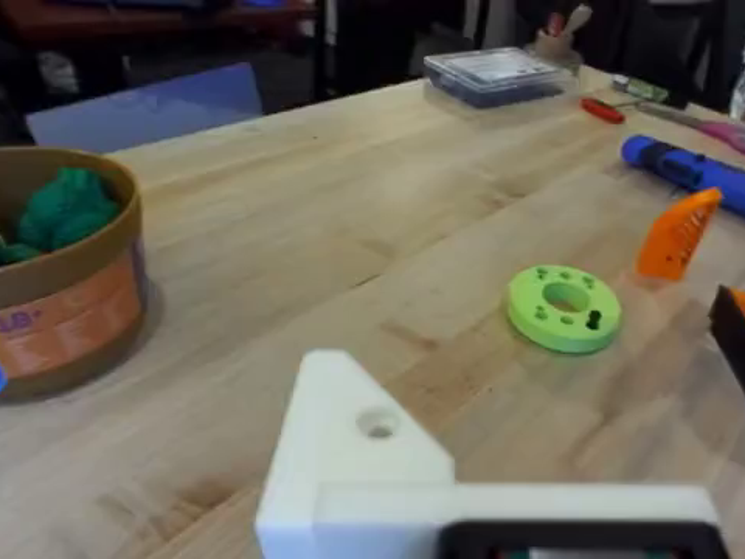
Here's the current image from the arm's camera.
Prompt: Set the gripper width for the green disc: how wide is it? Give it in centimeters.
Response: 8.7 cm

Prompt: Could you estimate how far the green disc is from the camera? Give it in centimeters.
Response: Maybe 45.5 cm.

